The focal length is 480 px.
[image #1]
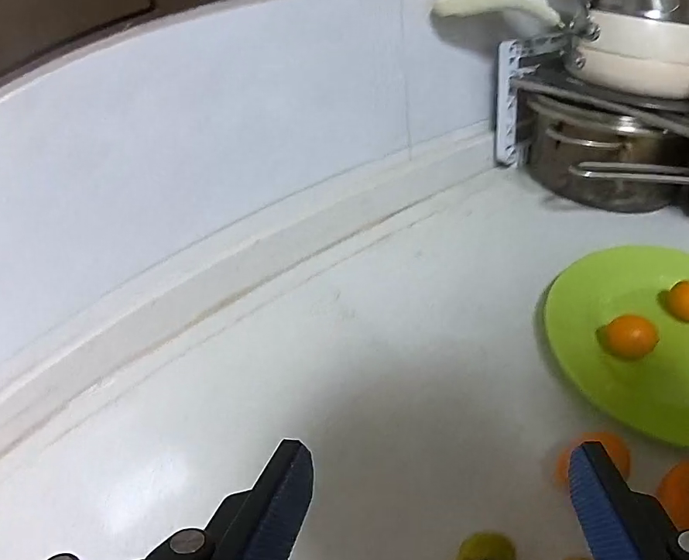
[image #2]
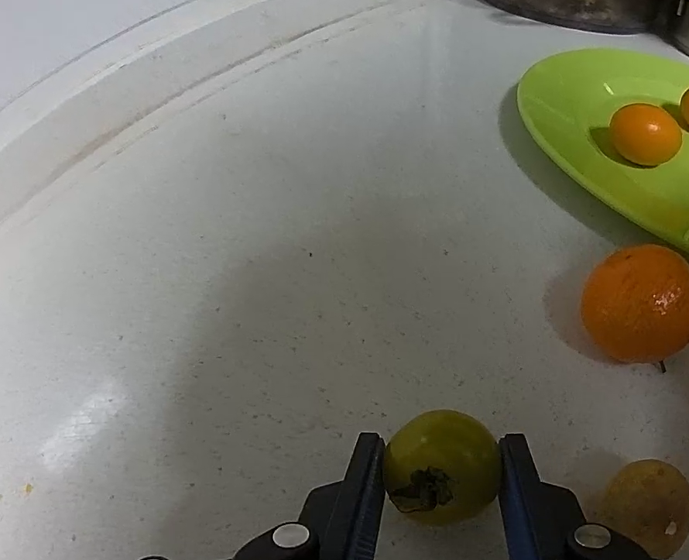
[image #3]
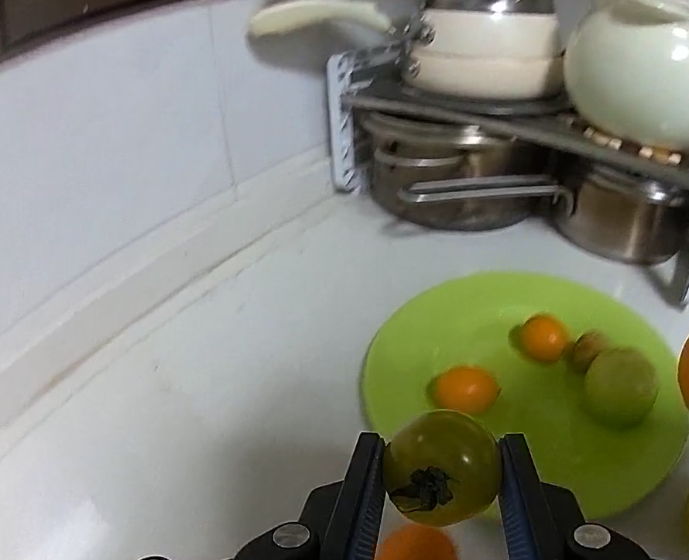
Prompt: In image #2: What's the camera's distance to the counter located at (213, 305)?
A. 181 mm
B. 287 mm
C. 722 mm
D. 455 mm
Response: A

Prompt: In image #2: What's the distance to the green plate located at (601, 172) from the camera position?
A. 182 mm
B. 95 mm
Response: A

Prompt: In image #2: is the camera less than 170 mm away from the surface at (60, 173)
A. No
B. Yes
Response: A

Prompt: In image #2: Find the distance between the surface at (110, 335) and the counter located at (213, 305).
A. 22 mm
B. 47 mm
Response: B

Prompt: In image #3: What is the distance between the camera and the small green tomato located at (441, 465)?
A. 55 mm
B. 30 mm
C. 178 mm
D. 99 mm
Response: D

